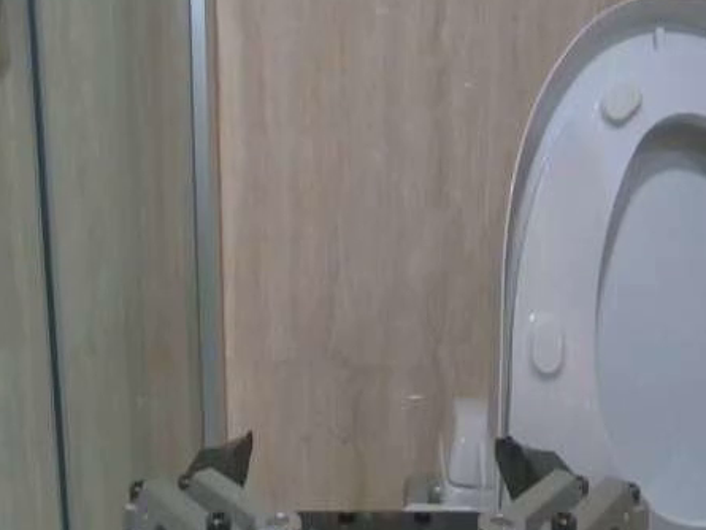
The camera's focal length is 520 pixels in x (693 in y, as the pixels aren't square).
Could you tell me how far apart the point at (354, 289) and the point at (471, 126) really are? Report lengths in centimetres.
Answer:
27.7 cm
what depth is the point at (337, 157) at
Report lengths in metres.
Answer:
0.849 m
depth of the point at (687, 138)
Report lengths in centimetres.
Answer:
56.4 cm
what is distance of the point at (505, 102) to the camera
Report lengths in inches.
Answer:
33.2 in
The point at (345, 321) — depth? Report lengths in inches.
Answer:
34.1 in
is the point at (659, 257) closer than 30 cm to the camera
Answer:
No
